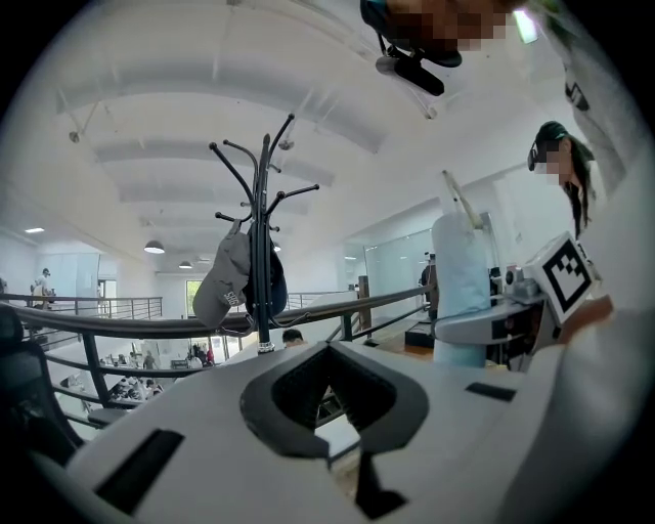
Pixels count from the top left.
Of the two, the coat stand at pixel 263,245 and point 246,285, the one nearest the camera is point 246,285.
Of the two, point 343,207 and point 381,144, the one nearest the camera is point 381,144.
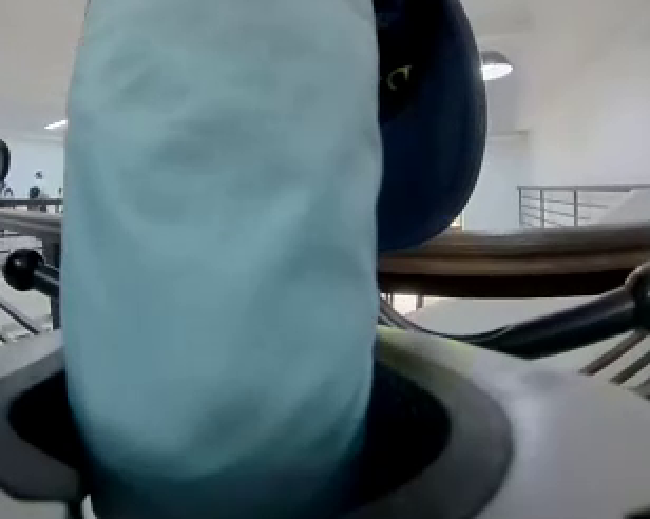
Of the two, the dark blue cap at pixel 421,87 and point 47,11, the one nearest the camera is the dark blue cap at pixel 421,87.
Of the two, point 66,7 and point 465,74, the one nearest the camera is point 465,74.
